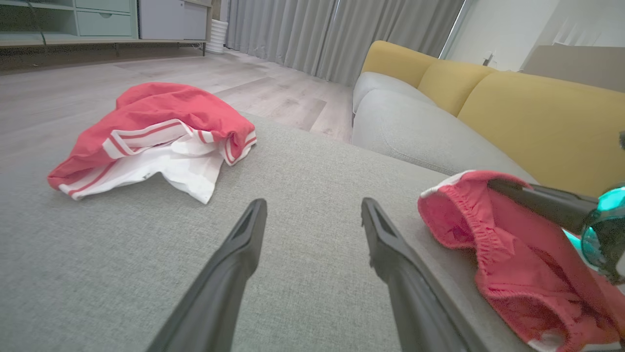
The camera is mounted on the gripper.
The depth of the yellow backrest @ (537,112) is 88.9 centimetres.
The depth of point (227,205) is 22.6 centimetres.
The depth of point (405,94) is 149.7 centimetres.
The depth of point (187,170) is 23.4 centimetres.
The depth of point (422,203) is 25.0 centimetres.
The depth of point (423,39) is 312.9 centimetres.
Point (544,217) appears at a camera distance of 19.9 centimetres.
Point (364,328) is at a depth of 16.8 centimetres.
